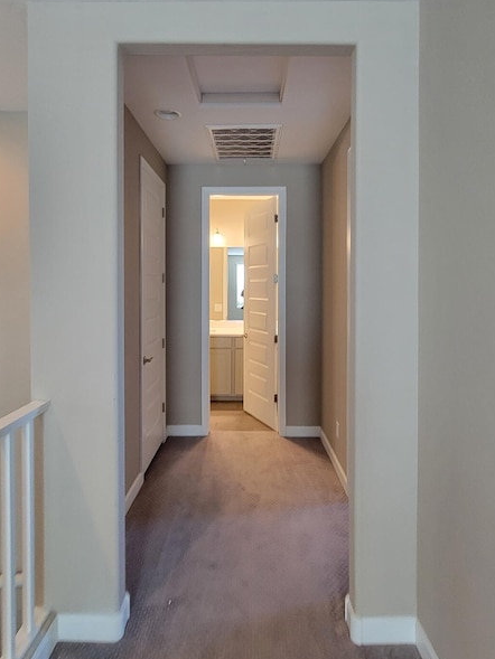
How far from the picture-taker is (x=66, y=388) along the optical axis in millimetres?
1818

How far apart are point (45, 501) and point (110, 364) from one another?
22.4 inches

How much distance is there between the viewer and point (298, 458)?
3732 mm

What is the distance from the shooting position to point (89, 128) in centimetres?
172

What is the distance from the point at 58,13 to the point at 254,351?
3362mm

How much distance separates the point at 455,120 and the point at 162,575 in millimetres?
2249

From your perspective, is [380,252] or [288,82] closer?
[380,252]

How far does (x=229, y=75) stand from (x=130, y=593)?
2509mm

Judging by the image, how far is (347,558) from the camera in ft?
7.85

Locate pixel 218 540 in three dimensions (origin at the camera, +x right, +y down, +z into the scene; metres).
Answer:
(-0.15, 1.11, 2.58)

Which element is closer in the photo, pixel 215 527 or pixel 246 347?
pixel 215 527

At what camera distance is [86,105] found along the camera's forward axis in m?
1.72

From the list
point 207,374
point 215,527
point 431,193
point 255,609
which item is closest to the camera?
point 431,193

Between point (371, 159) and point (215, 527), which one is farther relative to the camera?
point (215, 527)

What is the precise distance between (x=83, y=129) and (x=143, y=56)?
0.63 metres

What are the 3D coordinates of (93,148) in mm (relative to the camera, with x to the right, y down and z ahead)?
(-580, -688, 1732)

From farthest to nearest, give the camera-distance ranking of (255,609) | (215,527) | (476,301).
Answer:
(215,527) > (255,609) > (476,301)

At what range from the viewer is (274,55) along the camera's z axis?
5.81 ft

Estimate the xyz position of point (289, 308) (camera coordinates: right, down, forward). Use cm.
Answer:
(38, -20, 418)

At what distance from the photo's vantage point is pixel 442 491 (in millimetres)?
1568

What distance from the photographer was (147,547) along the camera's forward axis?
8.26 feet

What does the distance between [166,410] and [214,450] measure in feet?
2.01

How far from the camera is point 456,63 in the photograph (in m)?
1.36
